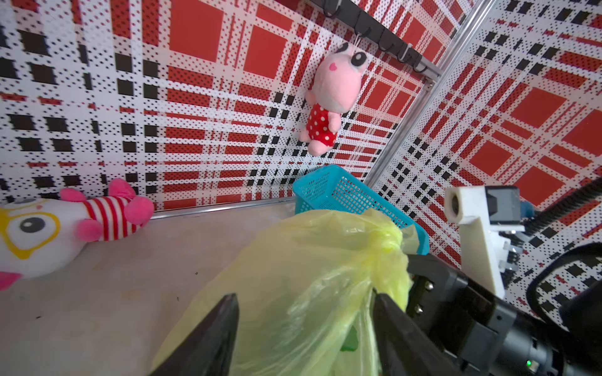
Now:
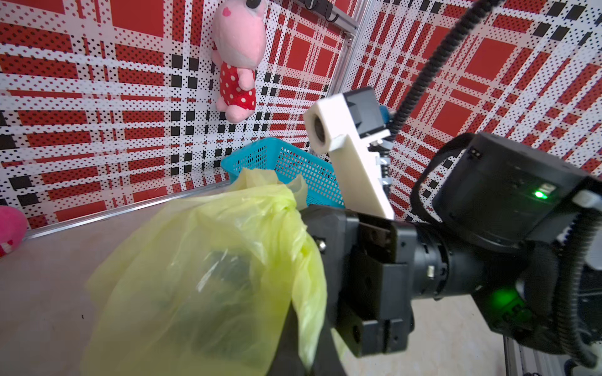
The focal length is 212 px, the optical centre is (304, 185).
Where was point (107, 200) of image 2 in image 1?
[198, 198]
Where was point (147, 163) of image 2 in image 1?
[233, 173]
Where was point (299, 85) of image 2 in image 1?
[371, 122]
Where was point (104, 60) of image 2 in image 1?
[229, 95]
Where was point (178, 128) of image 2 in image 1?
[263, 149]
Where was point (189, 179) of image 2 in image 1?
[259, 191]
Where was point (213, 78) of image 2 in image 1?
[302, 111]
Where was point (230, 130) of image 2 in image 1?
[302, 154]
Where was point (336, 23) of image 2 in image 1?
[423, 73]
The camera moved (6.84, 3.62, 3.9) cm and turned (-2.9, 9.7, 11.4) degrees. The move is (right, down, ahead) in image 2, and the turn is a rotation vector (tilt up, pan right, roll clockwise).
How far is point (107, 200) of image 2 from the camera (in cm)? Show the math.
Match in image 1: (198, 198)
Lens distortion: small
With the camera's turn undone = (198, 198) rotated by (2.9, -9.7, -11.4) degrees = (154, 215)
Disparity in x = 154 − 107 = 47 px
Pixels from centre = 154 − 304 = -150 px
Depth = (focal length × move right − pixels from centre × move ahead) ÷ disparity = (212 × 6.84 − (-150) × 3.9) ÷ 47 = (1450.08 − (-585)) ÷ 47 = 2035.08 ÷ 47 = 43.3 cm
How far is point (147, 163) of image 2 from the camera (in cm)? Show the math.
Match in image 1: (233, 173)
Lens distortion: small
With the camera's turn undone = (233, 173) rotated by (2.9, -9.7, -11.4) degrees = (188, 180)
Disparity in x = 188 − 147 = 41 px
Pixels from centre = 188 − 304 = -116 px
Depth = (focal length × move right − pixels from centre × move ahead) ÷ disparity = (212 × 6.84 − (-116) × 3.9) ÷ 41 = (1450.08 − (-452.4)) ÷ 41 = 1902.48 ÷ 41 = 46.4 cm
